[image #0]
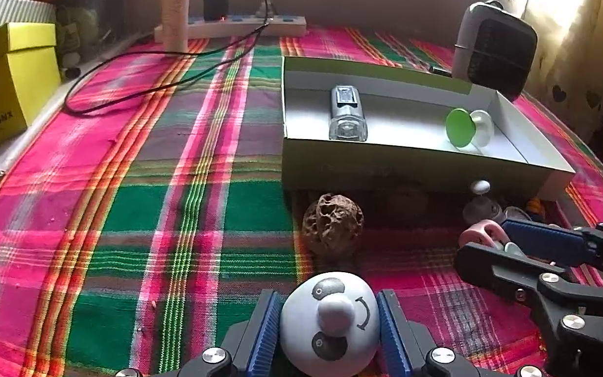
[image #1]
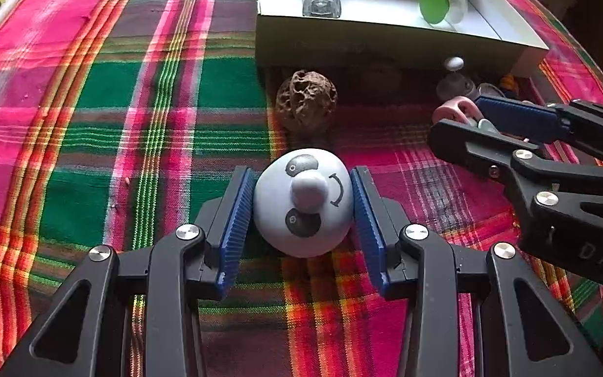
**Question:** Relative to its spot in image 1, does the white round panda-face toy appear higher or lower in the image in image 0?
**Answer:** lower

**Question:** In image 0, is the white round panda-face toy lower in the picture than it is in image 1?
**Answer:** yes

